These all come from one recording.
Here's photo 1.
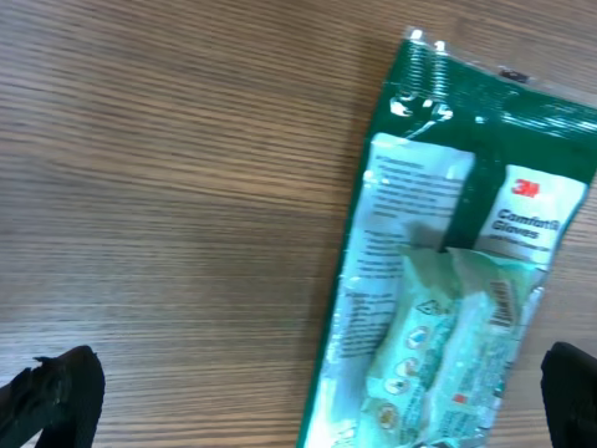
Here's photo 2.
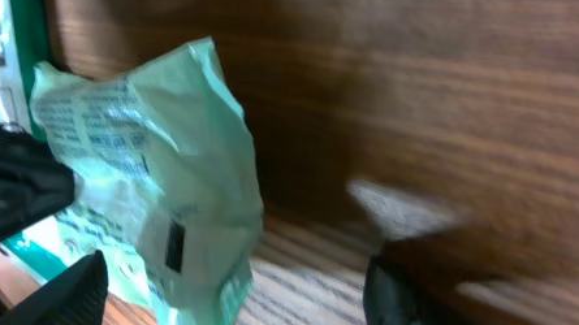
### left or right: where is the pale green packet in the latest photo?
left

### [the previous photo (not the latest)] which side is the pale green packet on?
right

